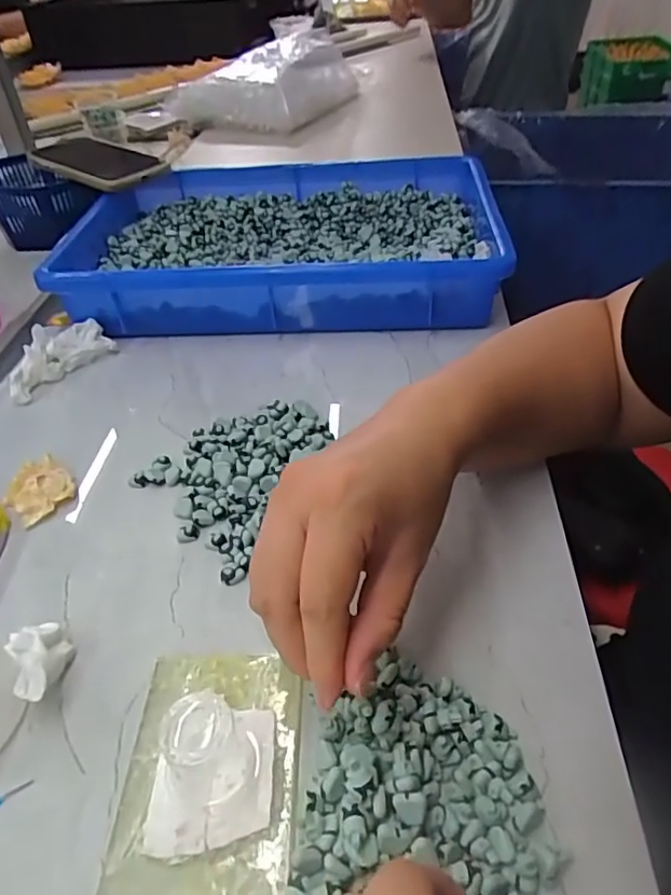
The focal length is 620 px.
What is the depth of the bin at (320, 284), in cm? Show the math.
Edges: (38, 266), (512, 242)
True size: about 44.0 cm
Size in pixels = sqrt((512 - 38)^2 + (266 - 242)^2) = 475 px
Distance from the camera = focal length * true size / size in pixels = 620 * 44.0 / 475 = 57.4 cm
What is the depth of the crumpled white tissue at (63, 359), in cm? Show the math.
Edges: (10, 397), (110, 338)
True size: about 9.1 cm
Size in pixels = sqrt((110 - 10)^2 + (397 - 338)^2) = 116 px
Distance from the camera = focal length * true size / size in pixels = 620 * 9.1 / 116 = 48.6 cm
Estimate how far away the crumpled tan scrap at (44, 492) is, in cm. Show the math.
Edges: (6, 509), (65, 467)
True size: about 4.5 cm
Size in pixels = sqrt((65 - 6)^2 + (509 - 467)^2) = 72 px
Distance from the camera = focal length * true size / size in pixels = 620 * 4.5 / 72 = 38.8 cm
